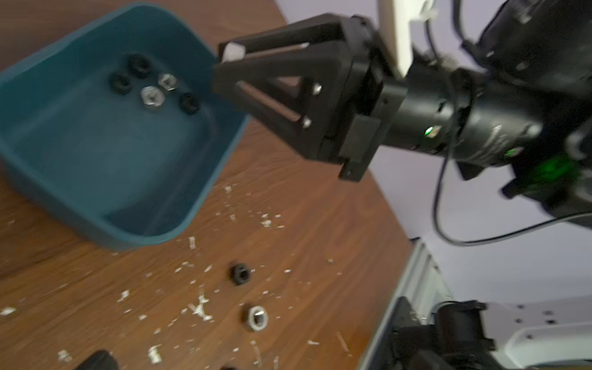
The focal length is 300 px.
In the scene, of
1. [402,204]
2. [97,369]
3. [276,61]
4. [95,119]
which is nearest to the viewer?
[97,369]

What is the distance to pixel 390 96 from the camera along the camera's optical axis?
165 millimetres

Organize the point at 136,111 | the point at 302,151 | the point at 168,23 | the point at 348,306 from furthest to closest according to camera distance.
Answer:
the point at 348,306
the point at 168,23
the point at 136,111
the point at 302,151

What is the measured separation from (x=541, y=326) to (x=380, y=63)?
1.242 feet

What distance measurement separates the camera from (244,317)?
1.082ft

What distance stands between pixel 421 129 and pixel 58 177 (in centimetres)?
28.7

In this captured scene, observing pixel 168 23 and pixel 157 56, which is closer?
pixel 168 23

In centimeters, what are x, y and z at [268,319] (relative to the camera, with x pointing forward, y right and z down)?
(35.3, -3.4, 14.6)

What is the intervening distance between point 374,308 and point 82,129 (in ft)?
1.56

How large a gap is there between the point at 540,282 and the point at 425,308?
0.719 feet

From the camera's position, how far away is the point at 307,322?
39.8cm

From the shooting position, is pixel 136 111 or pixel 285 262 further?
pixel 285 262

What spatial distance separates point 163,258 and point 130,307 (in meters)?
0.05

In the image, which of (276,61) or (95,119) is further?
(95,119)

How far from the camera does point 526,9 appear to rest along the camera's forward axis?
0.18 m

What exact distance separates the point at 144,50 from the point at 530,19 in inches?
14.36

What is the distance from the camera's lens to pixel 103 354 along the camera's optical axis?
0.279 feet

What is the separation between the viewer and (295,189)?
48.1 centimetres

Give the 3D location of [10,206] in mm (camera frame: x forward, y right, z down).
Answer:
(212, -224, 15)

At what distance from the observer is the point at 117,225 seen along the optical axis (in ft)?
0.86

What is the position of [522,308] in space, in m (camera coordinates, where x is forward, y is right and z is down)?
(0.413, 0.276, 0.142)

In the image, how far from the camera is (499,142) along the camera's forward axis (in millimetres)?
207

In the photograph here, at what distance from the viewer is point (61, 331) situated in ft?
0.69
